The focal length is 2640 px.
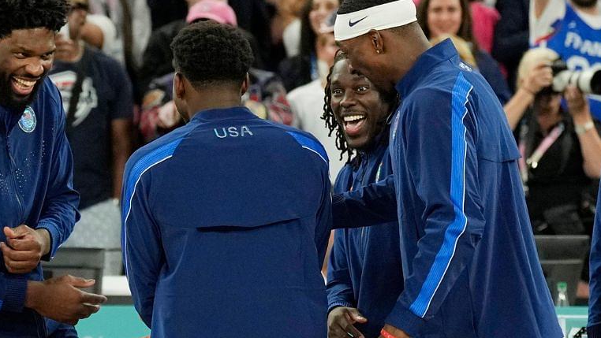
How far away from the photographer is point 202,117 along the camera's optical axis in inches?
312

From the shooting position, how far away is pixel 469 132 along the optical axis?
7.97 meters

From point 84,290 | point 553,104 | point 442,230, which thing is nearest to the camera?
point 442,230

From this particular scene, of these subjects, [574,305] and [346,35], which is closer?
[346,35]

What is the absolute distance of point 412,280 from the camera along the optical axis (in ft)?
25.6

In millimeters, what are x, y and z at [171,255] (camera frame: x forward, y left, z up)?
(7842, 383, -258)

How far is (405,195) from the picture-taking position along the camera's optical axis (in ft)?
26.8

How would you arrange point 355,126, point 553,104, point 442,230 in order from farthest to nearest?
point 553,104 > point 355,126 > point 442,230

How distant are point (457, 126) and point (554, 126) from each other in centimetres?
881

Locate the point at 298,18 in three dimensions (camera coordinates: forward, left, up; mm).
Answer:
(19268, 14, 1098)

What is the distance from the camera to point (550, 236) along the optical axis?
13.6m

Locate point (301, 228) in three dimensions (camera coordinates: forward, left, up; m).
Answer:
(7.90, 0.00, -0.18)

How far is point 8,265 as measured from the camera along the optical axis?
912 centimetres

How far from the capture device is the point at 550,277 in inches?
527

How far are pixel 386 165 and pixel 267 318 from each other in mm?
1587

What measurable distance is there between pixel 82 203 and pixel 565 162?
3.14 metres

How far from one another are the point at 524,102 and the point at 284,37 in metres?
3.26

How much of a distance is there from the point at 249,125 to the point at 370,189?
3.31ft

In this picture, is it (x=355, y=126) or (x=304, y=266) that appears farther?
(x=355, y=126)

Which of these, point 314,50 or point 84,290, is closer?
point 84,290

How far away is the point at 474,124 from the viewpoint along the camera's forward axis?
8.02m

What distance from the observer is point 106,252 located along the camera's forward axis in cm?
1523

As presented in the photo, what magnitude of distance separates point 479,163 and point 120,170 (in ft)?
30.8
